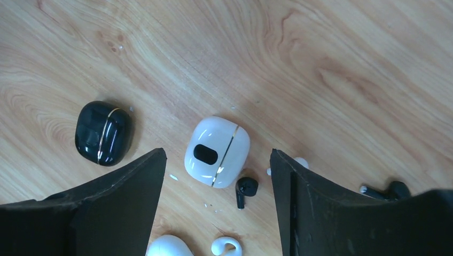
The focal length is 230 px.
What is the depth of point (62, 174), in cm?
22.8
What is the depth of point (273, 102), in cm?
17.5
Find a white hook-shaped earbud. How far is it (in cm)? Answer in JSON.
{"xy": [220, 242], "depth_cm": 20.3}
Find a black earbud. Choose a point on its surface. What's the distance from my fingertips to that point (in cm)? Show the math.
Where the fingertips would meet: at (215, 154), depth ≈ 14.9 cm
Black earbud: at (245, 184), depth ≈ 18.5 cm
Forward = object depth − fingertip depth = 18.5 − 14.9 = 3.6 cm
Right of the fingertips ≈ 2.3 cm
Down from the fingertips ≈ 2.8 cm
Distance = √(forward² + right² + down²) = √(3.6² + 2.3² + 2.8²) = 5.1 cm
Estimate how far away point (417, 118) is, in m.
0.16
